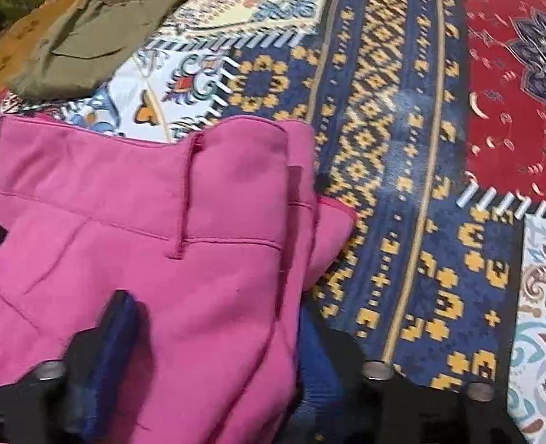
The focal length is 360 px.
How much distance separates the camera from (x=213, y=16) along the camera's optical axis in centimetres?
25.5

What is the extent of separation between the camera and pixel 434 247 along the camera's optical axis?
147mm

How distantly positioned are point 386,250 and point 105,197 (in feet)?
0.388

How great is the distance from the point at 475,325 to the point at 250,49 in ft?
0.692

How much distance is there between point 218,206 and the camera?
0.392 ft

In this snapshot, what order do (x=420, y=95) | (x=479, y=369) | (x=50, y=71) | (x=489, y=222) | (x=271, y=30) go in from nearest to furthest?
(x=479, y=369) → (x=489, y=222) → (x=420, y=95) → (x=271, y=30) → (x=50, y=71)

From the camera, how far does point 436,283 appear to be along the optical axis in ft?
0.452

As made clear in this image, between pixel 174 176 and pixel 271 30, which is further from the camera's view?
pixel 271 30

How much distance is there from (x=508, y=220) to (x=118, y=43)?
14.85 inches

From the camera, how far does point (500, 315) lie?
12.5cm

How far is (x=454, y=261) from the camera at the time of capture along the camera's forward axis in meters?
0.142

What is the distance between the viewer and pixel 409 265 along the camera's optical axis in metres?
0.144

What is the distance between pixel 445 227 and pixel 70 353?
150 millimetres

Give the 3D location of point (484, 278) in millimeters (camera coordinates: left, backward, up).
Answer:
(-91, -135, -24)

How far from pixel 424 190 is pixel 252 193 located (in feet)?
0.291

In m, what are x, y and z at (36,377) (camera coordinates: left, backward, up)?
(0.053, -0.065, -0.037)

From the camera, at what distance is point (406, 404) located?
0.222 feet

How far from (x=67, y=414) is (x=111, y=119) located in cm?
23.5

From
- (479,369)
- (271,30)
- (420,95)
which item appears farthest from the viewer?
(271,30)

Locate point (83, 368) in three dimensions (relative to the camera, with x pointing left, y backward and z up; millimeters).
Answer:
(43, -72, -35)

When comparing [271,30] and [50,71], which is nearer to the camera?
[271,30]

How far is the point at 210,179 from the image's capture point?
123 mm

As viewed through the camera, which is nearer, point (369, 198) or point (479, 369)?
point (479, 369)
